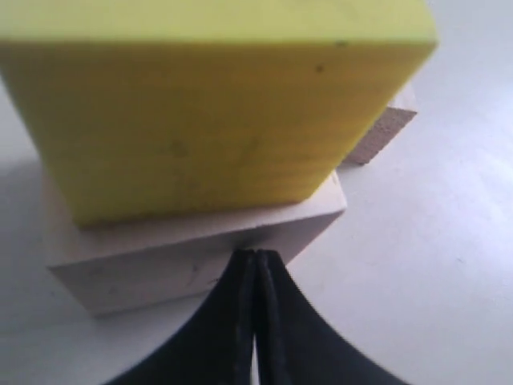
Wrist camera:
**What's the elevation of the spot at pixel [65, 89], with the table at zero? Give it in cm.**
Its height is 12.9 centimeters.

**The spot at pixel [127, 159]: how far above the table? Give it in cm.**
Its height is 11.1 centimeters.

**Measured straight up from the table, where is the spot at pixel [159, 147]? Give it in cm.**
It's 11.4 centimeters up.

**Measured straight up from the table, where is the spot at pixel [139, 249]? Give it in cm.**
Its height is 8.0 centimeters.

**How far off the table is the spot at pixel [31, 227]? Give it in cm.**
Its height is 0.0 centimeters.

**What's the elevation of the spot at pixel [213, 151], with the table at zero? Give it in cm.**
Its height is 11.2 centimeters.

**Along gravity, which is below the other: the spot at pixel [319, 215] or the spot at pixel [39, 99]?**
It's the spot at pixel [319, 215].

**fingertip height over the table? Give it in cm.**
The tips are 5.5 centimeters up.

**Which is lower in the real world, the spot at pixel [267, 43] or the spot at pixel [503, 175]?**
The spot at pixel [503, 175] is lower.

